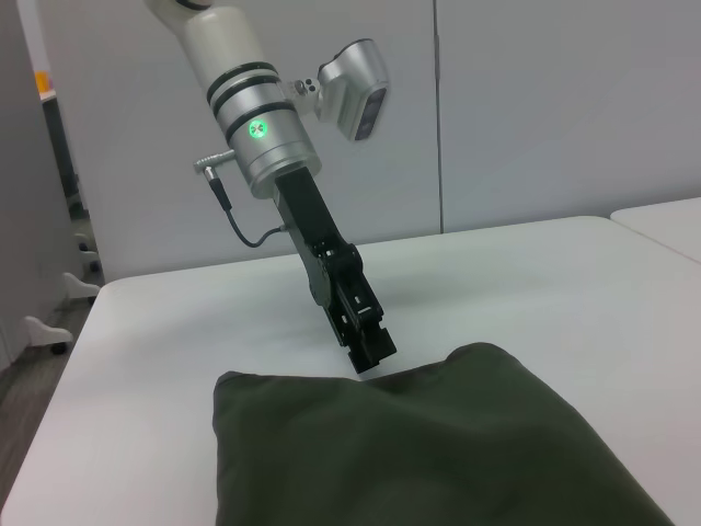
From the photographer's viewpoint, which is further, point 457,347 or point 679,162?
point 679,162

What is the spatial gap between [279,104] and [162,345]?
238 mm

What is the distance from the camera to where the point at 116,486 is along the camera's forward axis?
406 mm

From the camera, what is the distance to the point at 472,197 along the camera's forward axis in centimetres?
80.9

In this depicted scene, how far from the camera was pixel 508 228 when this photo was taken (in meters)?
0.807

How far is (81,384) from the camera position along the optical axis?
52.6cm

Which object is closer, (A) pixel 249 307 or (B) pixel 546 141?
(A) pixel 249 307

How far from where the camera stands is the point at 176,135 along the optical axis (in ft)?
2.322

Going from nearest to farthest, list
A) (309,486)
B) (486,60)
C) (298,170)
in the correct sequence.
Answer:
(309,486) < (298,170) < (486,60)

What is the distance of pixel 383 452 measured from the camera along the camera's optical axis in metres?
0.399

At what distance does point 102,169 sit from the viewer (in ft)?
2.316

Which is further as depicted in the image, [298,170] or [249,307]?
[249,307]

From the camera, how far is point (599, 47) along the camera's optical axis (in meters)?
0.773

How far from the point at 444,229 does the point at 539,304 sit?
0.236 m

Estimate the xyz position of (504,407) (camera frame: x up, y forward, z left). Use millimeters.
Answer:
(-91, 424, -94)

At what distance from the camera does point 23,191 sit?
2.231 meters

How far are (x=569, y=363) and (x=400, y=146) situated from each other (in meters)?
0.357

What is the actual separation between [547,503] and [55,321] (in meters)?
2.372

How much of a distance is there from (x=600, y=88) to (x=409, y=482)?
0.592 meters

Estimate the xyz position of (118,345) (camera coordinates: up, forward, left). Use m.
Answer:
(-0.071, 0.585, 0.208)

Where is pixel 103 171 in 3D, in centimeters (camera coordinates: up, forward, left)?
(9.8, 70.7, 26.8)

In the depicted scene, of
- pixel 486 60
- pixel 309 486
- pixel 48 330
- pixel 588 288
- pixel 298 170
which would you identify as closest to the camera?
pixel 309 486

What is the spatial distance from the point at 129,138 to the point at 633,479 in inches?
22.48
